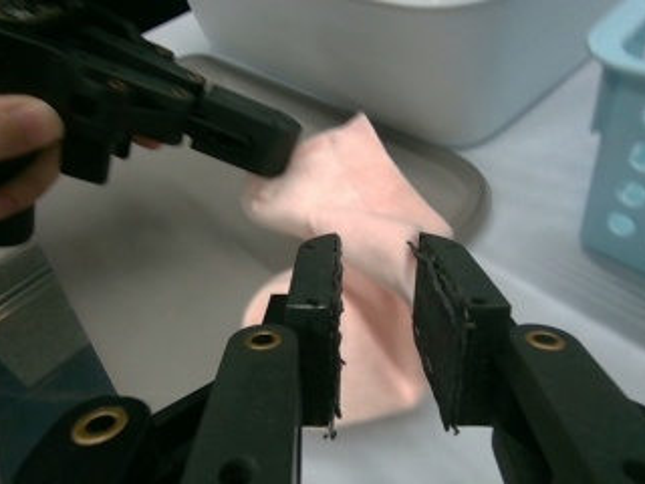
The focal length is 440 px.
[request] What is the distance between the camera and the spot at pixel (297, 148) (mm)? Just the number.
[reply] 185
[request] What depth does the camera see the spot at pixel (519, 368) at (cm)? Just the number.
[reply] 7
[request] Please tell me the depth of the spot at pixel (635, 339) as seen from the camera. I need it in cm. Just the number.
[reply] 14
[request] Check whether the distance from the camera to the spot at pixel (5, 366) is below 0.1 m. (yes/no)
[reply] no
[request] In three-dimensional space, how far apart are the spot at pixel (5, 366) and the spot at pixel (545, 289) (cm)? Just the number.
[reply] 23
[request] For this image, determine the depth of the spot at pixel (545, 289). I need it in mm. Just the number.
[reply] 165
